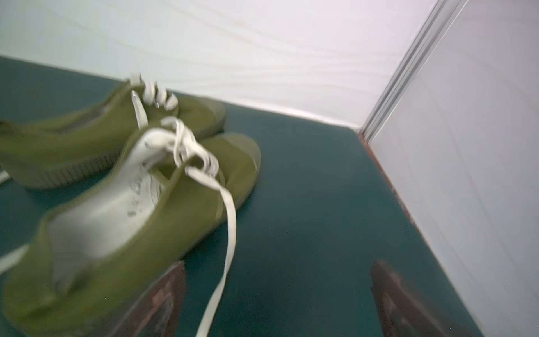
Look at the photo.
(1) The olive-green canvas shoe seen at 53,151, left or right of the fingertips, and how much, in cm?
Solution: left: 24.2 cm
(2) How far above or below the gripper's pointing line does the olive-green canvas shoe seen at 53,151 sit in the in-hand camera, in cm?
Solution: up: 0.9 cm
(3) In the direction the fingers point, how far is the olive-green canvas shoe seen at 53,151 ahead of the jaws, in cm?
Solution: approx. 12.7 cm
